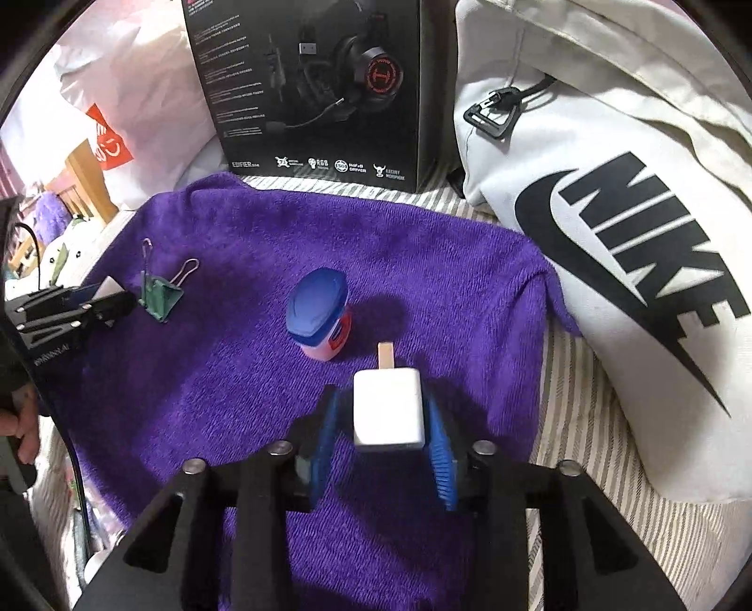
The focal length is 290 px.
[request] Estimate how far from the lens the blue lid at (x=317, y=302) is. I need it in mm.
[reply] Roughly 116 mm.
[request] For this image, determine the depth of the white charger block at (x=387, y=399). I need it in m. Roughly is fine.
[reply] About 0.10 m.
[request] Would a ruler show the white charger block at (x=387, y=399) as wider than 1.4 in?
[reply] no
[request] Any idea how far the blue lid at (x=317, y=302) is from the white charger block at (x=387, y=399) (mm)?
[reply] Roughly 48 mm in a straight line.
